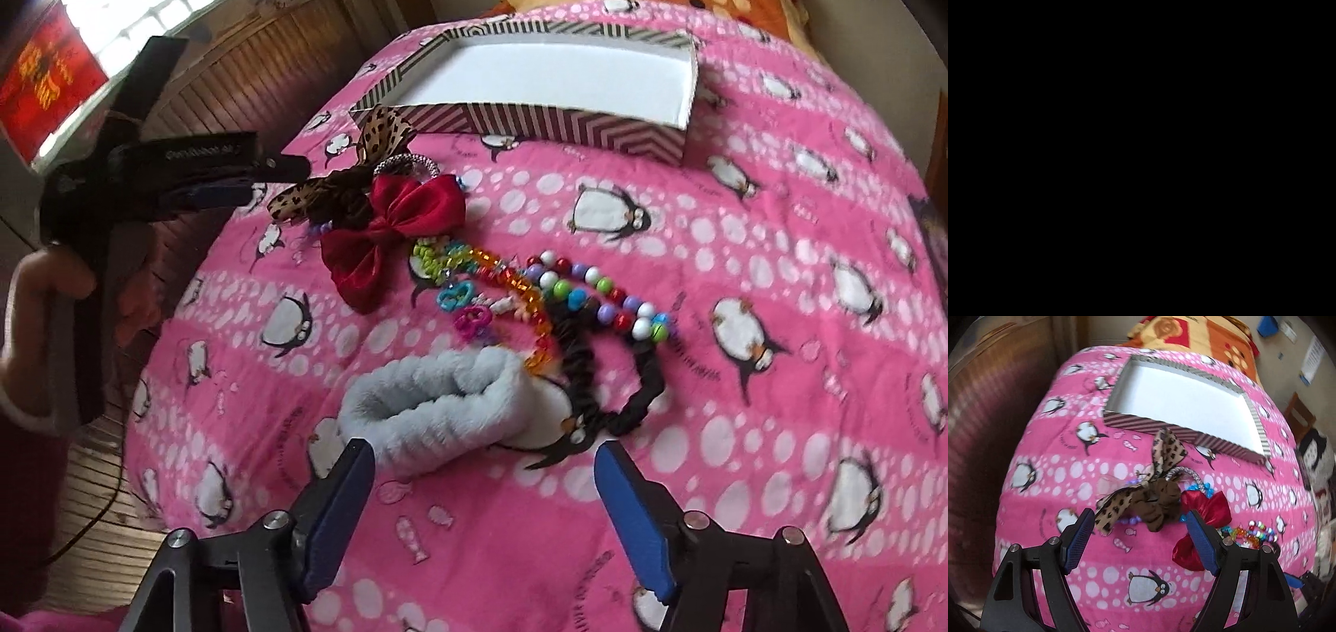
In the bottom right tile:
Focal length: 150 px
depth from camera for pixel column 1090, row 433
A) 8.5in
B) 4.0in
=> A
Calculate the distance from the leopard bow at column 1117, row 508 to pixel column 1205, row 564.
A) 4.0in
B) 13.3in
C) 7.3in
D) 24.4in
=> A
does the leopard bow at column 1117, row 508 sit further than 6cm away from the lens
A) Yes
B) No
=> A
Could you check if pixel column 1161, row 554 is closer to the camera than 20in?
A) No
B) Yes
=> B
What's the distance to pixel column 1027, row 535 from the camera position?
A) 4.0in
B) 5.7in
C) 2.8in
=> B
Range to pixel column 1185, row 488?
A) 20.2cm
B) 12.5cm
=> A
